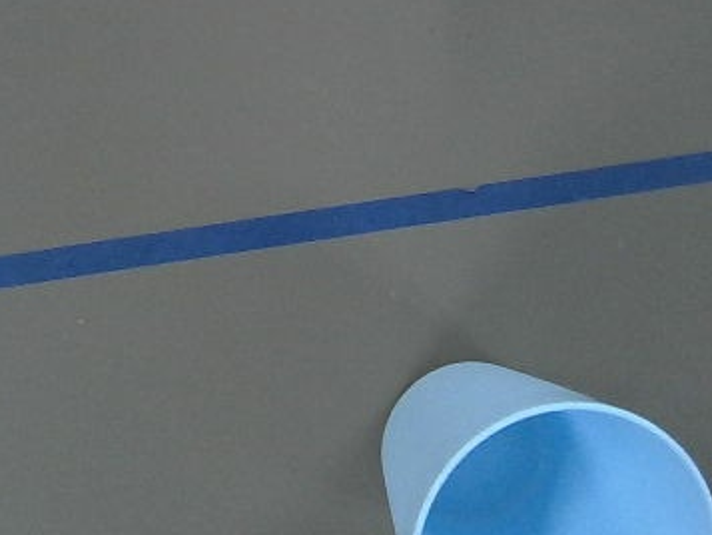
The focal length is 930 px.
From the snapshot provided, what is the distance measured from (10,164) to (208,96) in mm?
64

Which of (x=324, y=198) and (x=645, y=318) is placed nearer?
(x=324, y=198)

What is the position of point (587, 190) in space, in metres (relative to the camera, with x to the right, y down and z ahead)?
(0.075, -0.025, 0.310)

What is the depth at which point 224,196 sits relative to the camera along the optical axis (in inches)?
11.36

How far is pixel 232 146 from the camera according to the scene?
28.6cm

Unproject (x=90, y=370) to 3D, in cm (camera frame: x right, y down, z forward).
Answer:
(-8.4, 3.3, 29.0)

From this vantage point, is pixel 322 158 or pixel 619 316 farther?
pixel 619 316

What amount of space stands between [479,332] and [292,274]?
0.065m

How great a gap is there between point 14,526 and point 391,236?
0.152 m

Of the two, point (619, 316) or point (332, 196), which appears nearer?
point (332, 196)

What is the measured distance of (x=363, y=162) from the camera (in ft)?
0.967

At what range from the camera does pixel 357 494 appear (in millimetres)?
314

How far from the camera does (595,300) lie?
1.040 feet

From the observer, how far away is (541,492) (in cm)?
30.5

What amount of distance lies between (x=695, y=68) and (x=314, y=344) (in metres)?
0.153

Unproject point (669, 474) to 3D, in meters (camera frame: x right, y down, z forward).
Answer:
(0.080, 0.053, 0.252)

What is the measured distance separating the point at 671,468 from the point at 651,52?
0.438ft

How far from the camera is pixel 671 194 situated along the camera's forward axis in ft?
1.035

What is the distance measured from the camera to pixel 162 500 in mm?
302

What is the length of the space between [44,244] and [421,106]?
12.6 centimetres

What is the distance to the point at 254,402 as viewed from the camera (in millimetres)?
302
